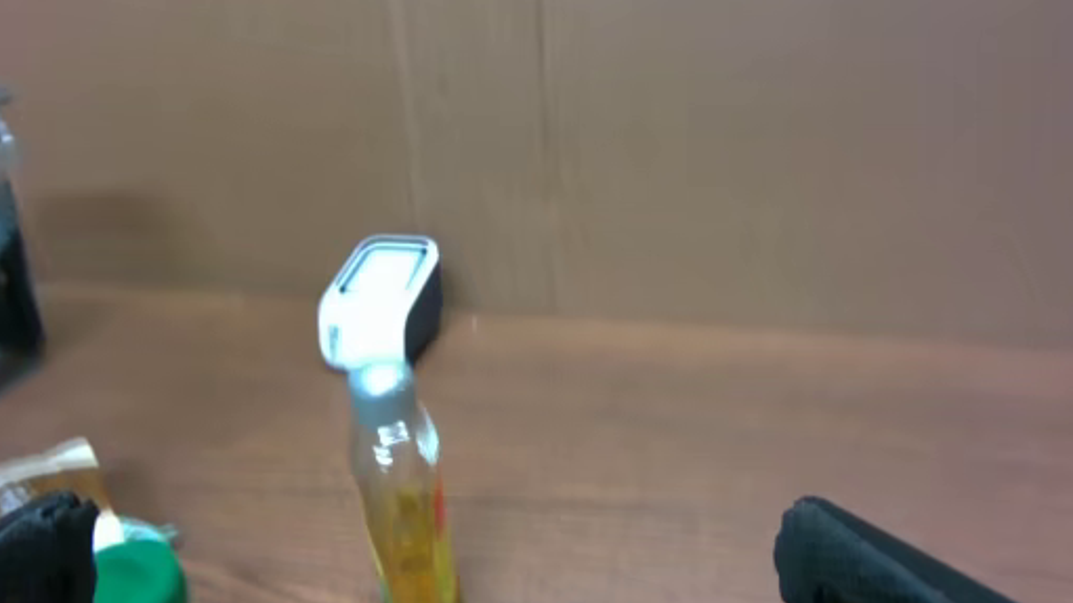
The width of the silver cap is 2.8 cm.
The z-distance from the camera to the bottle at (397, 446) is 32.3 cm.
